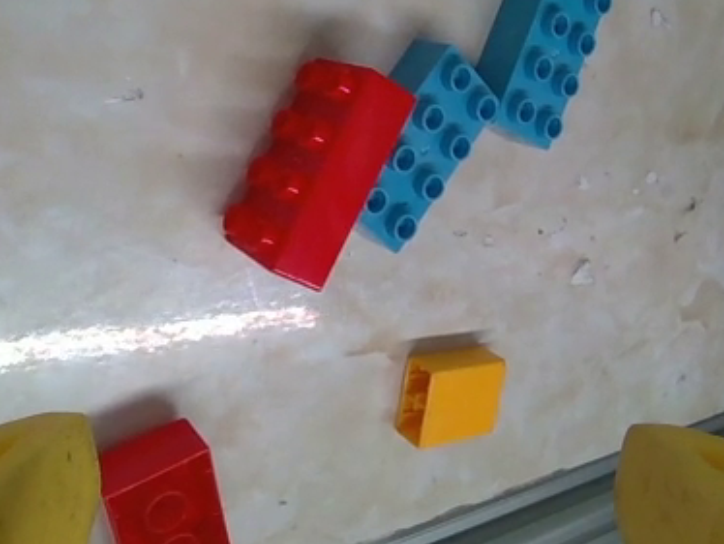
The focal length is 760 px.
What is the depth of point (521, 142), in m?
0.289
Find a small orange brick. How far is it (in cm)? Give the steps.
Pixel: (448, 397)
Edges: (444, 443), (458, 344)
Apparent size = sqrt((458 - 444)^2 + (443 - 344)^2) = 100 px
Real size ≈ 3.8 cm
Depth = focal length * real size / apparent size = 760 * 3.8 / 100 = 28.9 cm
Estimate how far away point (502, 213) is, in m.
0.301
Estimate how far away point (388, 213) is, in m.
0.243
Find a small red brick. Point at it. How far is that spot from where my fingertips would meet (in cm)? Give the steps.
Where the fingertips would meet: pixel (359, 456), depth ≈ 9.4 cm
Small red brick: pixel (163, 517), depth ≈ 21.9 cm
Forward = object depth - fingertip depth = 21.9 - 9.4 = 12.5 cm
Right of the fingertips ≈ -5.6 cm
Down from the fingertips ≈ 6.4 cm
Straight-line distance = sqrt(forward^2 + right^2 + down^2) = sqrt(12.5^2 + (-5.6)^2 + 6.4^2) = 15.1 cm
